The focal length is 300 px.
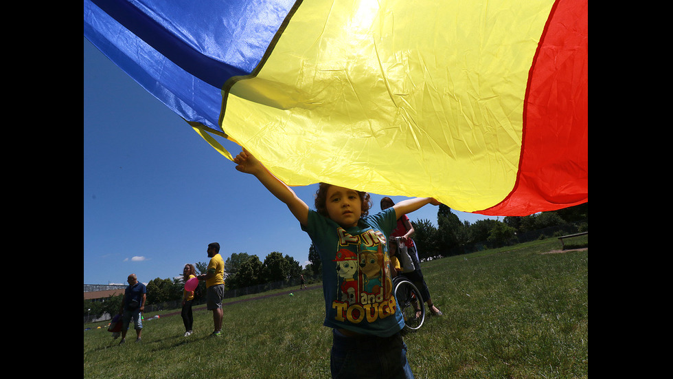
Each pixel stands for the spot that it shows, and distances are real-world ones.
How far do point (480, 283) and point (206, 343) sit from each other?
665 centimetres

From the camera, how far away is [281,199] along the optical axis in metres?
1.88

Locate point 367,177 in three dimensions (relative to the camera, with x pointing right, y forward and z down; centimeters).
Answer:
(16, 151, -6)

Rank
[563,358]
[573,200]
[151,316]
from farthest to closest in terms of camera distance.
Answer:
[151,316]
[563,358]
[573,200]

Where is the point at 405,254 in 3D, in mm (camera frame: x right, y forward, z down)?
(1097, 4770, 1037)

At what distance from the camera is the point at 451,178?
154cm

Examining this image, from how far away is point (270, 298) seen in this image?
20.0 m

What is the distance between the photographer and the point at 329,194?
6.90ft

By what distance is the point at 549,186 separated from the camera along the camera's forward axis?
1.63 meters

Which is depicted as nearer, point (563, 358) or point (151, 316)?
point (563, 358)

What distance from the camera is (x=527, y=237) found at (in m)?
43.3

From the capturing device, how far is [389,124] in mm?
1472

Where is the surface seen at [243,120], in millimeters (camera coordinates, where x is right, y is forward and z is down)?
(-472, 1522, -352)

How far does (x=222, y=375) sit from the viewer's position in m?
3.77

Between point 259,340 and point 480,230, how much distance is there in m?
61.1

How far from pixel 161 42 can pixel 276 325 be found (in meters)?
6.99

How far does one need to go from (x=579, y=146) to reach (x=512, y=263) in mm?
12157

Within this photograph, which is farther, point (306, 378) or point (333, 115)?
point (306, 378)

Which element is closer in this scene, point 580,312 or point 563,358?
point 563,358

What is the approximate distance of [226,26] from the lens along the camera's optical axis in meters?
1.37

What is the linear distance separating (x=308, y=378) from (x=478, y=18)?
3471 mm

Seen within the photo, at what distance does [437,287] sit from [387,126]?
820cm

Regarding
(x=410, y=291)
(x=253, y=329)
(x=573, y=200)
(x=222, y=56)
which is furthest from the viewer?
(x=253, y=329)
